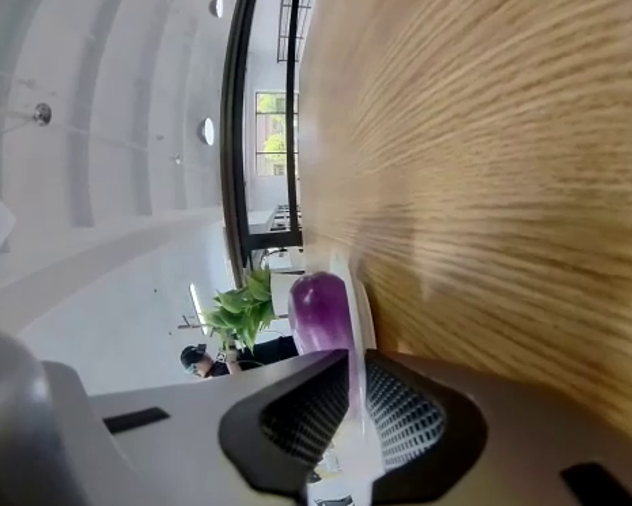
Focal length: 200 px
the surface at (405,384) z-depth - 67 mm.
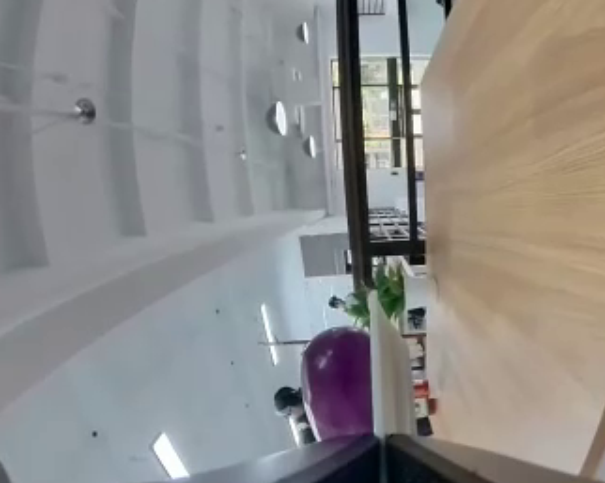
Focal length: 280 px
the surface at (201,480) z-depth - 65 mm.
